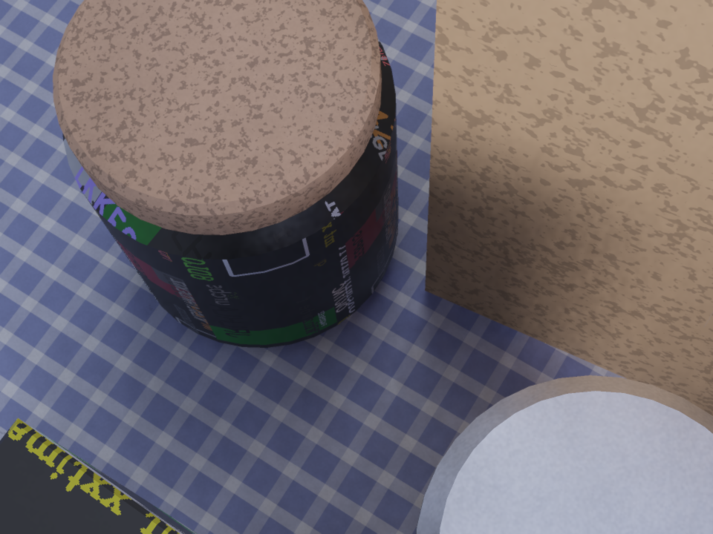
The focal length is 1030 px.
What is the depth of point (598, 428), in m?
0.183
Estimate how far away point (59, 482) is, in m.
0.146
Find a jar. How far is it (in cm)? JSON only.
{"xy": [237, 156], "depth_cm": 23.3}
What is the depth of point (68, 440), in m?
0.311
